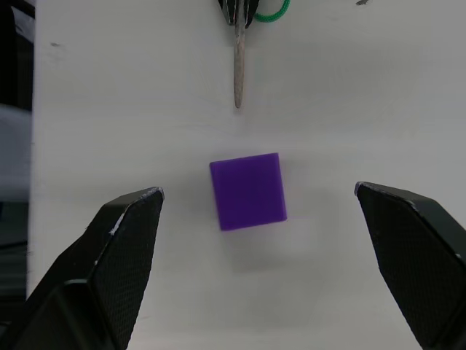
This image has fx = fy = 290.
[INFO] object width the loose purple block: 2.9cm.
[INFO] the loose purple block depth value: 11.8cm.
